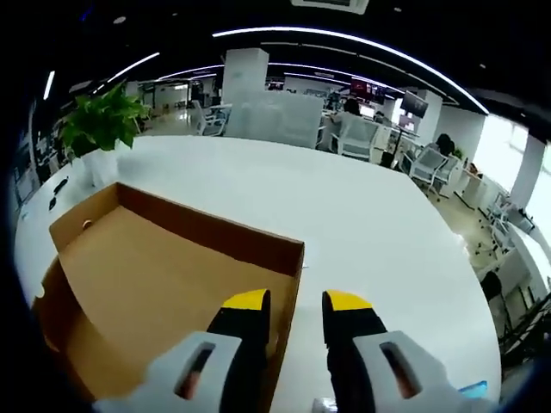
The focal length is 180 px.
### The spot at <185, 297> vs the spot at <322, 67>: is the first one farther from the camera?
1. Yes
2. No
2

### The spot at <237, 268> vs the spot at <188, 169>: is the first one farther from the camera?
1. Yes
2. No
2

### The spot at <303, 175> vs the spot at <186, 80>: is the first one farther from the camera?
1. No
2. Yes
1

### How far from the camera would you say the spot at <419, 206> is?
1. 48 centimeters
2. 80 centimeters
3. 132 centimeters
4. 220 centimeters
1

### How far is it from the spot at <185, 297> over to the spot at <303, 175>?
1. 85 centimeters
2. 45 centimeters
2

